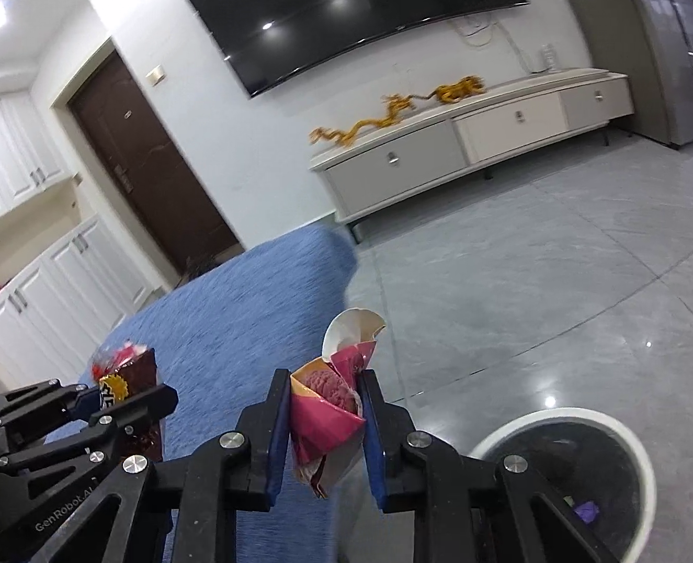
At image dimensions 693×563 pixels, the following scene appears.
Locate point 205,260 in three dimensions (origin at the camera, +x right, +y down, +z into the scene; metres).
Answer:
(-0.985, -0.157, 2.099)

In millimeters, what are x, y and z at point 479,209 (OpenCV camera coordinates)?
(556, -302, 1241)

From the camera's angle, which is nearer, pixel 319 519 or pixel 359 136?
pixel 319 519

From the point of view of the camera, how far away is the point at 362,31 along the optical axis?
1146mm

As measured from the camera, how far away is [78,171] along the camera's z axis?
1765 millimetres

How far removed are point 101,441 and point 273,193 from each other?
1653mm

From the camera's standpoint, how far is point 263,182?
5.244 ft

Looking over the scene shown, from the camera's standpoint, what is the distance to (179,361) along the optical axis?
33.7 cm

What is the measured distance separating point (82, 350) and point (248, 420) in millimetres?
2182

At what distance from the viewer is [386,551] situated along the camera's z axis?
435 millimetres

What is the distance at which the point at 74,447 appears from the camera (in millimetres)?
88

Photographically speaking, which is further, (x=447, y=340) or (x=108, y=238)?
(x=108, y=238)

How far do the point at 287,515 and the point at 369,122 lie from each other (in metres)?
1.478

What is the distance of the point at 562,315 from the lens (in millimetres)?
678

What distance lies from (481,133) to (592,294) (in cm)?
86.6

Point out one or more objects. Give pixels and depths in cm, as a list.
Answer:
- bin (569, 472): 30.0 cm

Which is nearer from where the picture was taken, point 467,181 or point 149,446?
point 149,446

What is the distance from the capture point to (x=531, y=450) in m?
0.314
